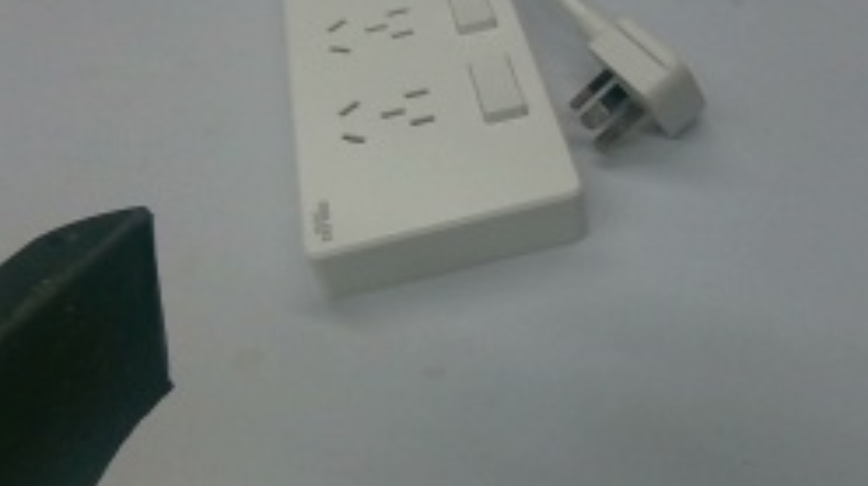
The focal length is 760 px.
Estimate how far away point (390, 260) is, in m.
0.23
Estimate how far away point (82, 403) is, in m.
0.07
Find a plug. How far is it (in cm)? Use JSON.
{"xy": [645, 89], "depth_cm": 23.6}
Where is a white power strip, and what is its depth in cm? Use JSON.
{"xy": [439, 190], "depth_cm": 23.2}
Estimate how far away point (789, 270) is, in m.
0.23
